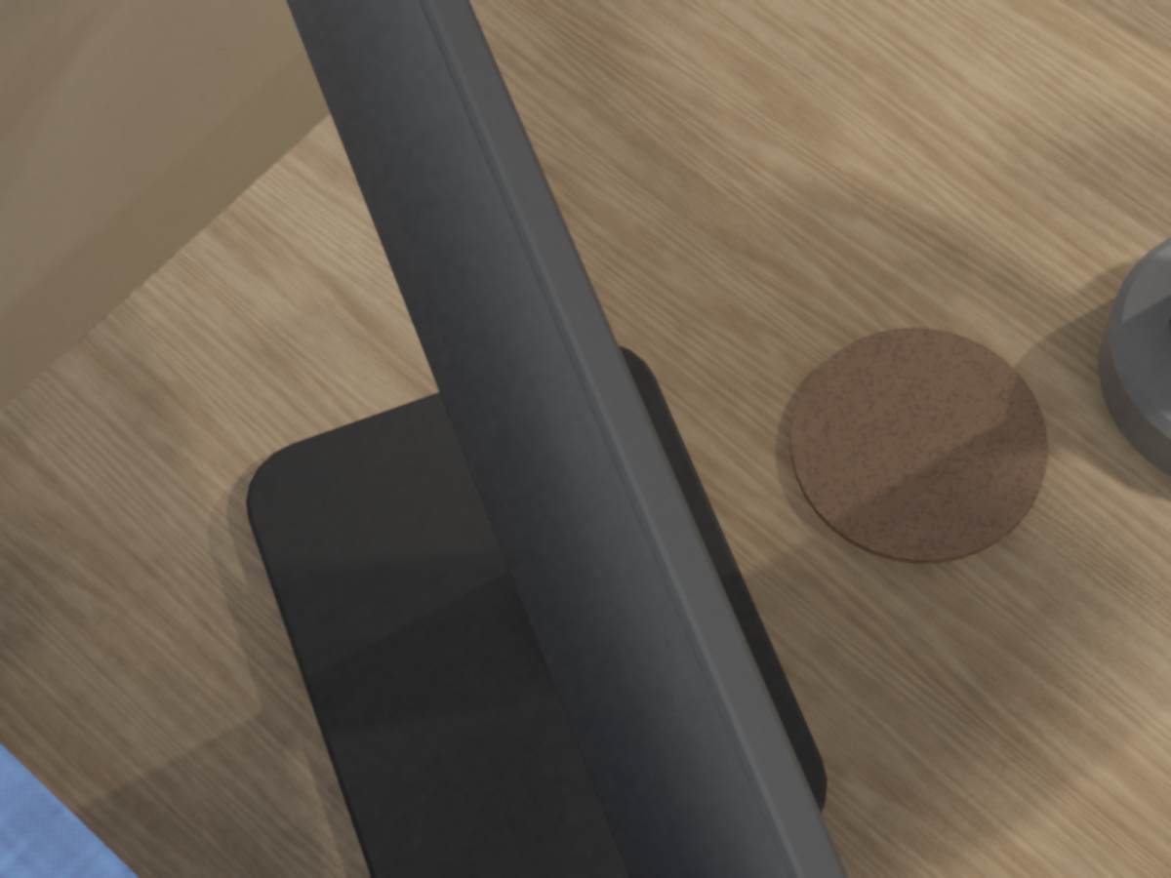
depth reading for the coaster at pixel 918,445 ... 92.5 centimeters.
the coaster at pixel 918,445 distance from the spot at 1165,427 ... 9.5 centimeters.
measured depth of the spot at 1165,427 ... 89.4 centimeters.
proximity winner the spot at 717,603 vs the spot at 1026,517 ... The spot at 717,603.
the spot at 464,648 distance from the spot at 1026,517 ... 22.4 centimeters.
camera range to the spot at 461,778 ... 86.9 centimeters.
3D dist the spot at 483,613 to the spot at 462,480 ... 5.6 centimeters.
